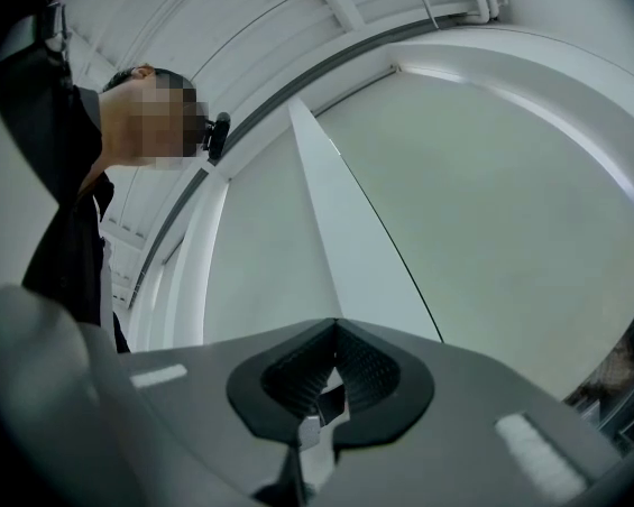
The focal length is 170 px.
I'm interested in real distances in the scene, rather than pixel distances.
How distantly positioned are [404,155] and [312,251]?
16.86 inches

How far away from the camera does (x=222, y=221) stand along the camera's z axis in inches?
40.32

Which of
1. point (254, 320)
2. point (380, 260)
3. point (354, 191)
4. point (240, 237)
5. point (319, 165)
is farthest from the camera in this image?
point (240, 237)

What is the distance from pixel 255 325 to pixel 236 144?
1392 mm

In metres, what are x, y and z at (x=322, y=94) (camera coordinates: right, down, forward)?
(0.007, -1.149, 0.941)

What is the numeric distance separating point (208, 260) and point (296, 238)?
0.67 meters

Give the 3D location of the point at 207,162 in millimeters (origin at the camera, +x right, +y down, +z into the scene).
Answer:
(-1001, -783, 1275)

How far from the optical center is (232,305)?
0.62m

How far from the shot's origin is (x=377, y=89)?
2.469ft

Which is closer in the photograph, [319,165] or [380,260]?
[380,260]

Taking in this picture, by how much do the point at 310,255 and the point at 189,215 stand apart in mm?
1766

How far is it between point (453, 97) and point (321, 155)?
2.360 ft

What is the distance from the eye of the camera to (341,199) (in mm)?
279

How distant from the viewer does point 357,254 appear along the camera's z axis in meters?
0.23

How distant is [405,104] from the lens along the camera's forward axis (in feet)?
1.81

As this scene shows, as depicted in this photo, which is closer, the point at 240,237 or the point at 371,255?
the point at 371,255

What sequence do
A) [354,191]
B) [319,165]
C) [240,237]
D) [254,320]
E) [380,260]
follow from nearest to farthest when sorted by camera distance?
[380,260] → [354,191] → [319,165] → [254,320] → [240,237]

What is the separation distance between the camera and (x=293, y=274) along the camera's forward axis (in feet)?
1.61

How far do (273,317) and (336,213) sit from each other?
0.36 metres

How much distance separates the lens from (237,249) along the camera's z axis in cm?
75.3

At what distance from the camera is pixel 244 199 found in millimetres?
951

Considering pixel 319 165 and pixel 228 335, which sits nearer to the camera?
pixel 319 165

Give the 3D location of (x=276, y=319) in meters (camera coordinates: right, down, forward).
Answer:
(-0.115, 0.185, 0.468)
